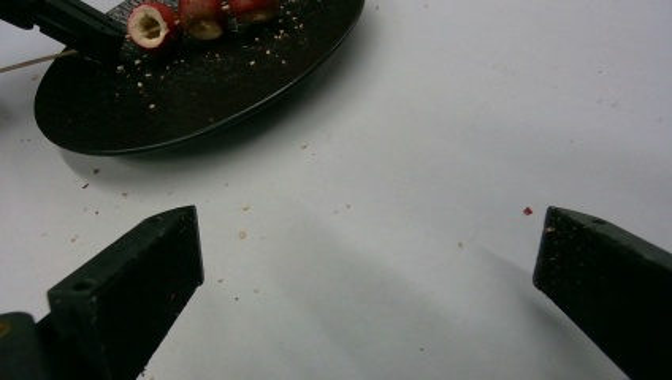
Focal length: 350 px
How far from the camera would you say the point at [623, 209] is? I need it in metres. 0.112m
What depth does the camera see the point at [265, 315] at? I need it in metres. 0.118m
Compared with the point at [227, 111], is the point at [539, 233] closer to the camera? Yes
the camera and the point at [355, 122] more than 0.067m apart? Yes
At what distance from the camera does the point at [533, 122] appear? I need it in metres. 0.141m
